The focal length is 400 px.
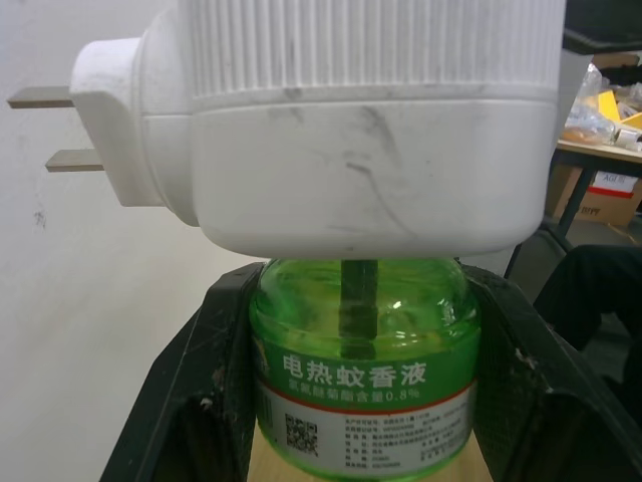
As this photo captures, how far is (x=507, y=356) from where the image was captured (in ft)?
0.21

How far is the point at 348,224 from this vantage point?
52 millimetres

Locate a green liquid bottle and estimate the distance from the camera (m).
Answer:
(361, 383), 0.059 m

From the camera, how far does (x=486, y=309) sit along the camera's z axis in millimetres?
71

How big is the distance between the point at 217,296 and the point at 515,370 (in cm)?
5.2

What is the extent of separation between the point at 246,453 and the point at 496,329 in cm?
4.7

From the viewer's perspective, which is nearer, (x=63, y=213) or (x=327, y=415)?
(x=327, y=415)

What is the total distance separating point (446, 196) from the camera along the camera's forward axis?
1.98 inches

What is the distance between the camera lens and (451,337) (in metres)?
0.06

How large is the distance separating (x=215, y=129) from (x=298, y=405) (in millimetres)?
44

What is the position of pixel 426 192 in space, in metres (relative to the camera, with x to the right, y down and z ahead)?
(0.014, -0.006, 0.050)

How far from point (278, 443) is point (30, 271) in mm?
145

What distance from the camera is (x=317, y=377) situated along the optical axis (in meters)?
0.06

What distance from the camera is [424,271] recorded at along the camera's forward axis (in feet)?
0.22

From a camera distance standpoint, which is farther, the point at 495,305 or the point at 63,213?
the point at 63,213

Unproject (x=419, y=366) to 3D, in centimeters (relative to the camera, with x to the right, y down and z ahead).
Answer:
(1.5, 1.9, 6.0)

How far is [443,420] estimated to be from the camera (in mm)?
64
